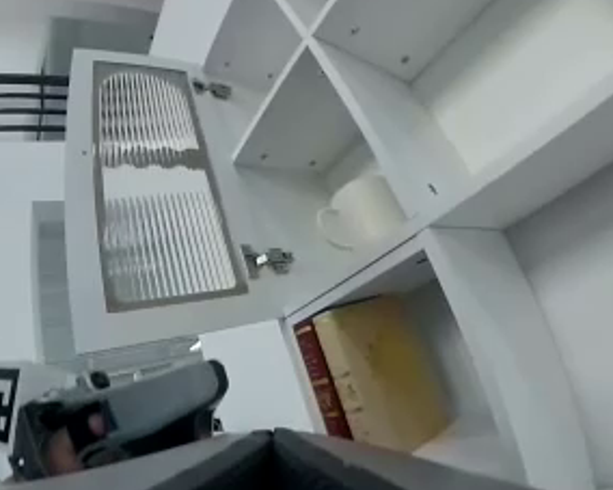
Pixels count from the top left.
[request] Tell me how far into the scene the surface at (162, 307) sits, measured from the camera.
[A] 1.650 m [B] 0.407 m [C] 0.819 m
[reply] [B] 0.407 m
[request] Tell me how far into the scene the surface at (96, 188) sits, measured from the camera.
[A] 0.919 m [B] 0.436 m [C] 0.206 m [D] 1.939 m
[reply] [B] 0.436 m
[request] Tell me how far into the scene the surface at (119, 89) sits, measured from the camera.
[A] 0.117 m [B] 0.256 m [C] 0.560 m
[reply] [C] 0.560 m
